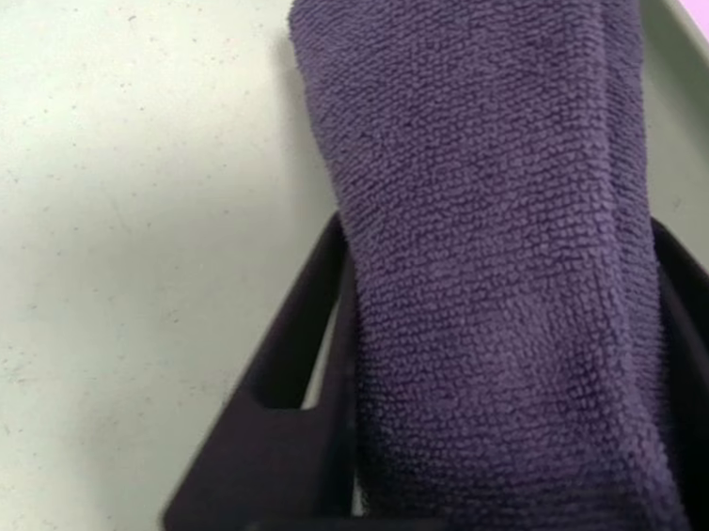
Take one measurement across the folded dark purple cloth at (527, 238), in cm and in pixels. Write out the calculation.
True size ≈ 5.3 cm
Edges: (351, 257), (651, 226)
Size in pixels = √((651 − 351)² + (257 − 226)²) = 302 px
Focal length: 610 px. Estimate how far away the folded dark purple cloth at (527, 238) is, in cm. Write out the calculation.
Distance from the camera = focal length × true size ÷ size in pixels = 610 × 5.3 ÷ 302 = 10.7 cm
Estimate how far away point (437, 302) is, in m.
0.100
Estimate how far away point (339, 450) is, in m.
0.087
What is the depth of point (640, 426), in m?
0.086
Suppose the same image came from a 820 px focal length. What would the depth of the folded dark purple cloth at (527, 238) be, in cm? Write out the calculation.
Distance from the camera = focal length × true size ÷ size in pixels = 820 × 5.3 ÷ 302 = 14.4 cm
